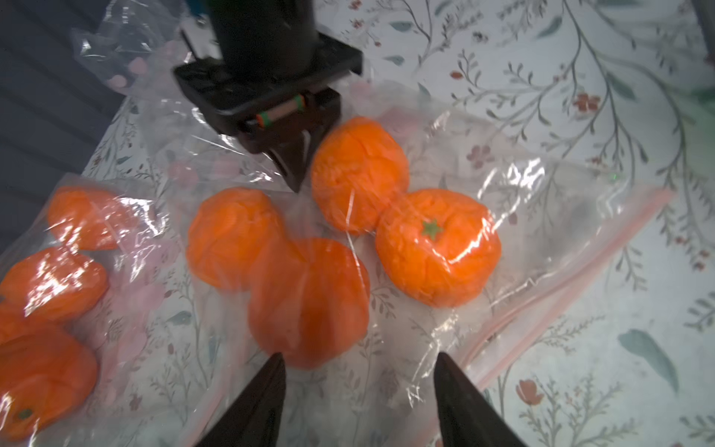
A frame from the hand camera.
The surface at [293, 24] is at a depth of twelve centimetres.
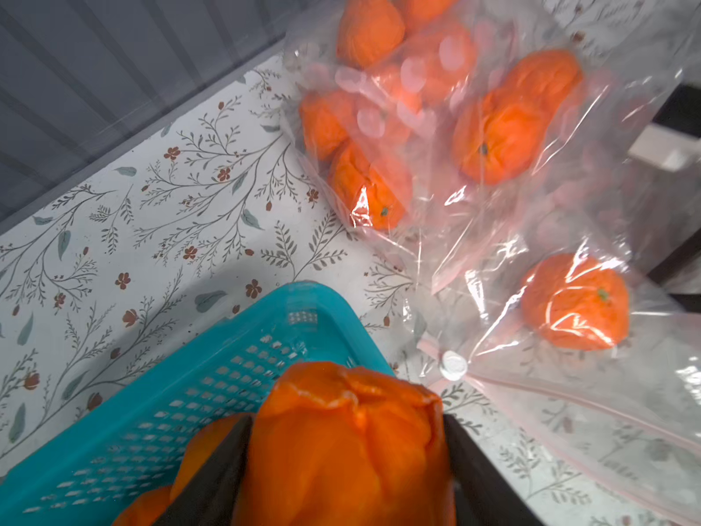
The surface at [566, 126] is at a depth of twenty-five centimetres.
